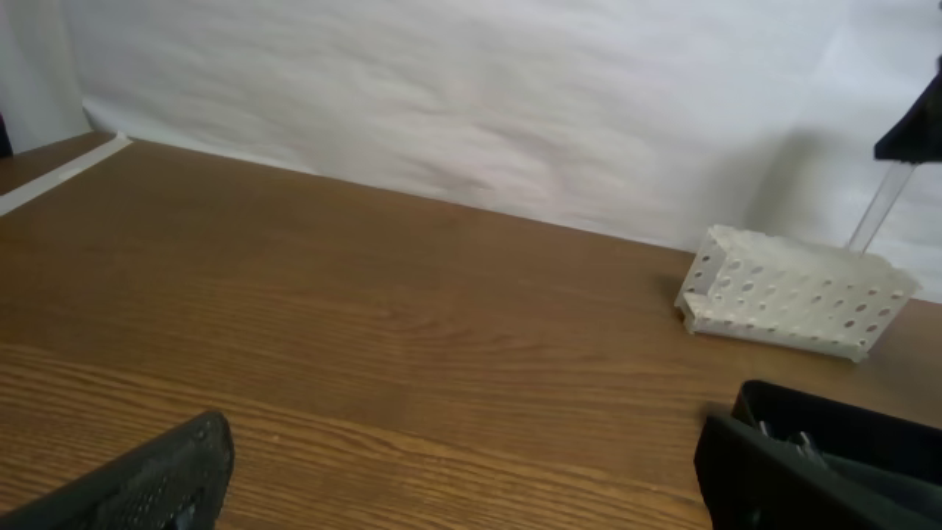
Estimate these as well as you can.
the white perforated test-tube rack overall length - 18.6 centimetres
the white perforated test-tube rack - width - 10.1 centimetres
